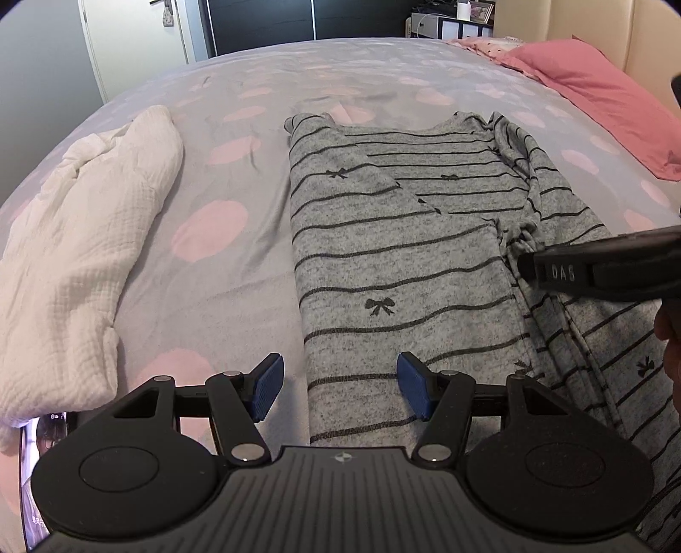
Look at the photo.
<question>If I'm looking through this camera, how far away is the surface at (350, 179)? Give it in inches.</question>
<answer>9 in.</answer>
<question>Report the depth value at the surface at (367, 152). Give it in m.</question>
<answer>Roughly 0.32 m.</answer>
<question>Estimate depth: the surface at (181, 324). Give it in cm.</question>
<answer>Roughly 19 cm from the viewpoint.</answer>
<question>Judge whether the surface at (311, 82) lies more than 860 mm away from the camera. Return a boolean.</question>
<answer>False</answer>
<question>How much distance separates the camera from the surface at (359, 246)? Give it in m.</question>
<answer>It's roughly 0.20 m from the lens.</answer>
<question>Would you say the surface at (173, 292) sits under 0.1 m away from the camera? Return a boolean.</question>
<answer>False</answer>
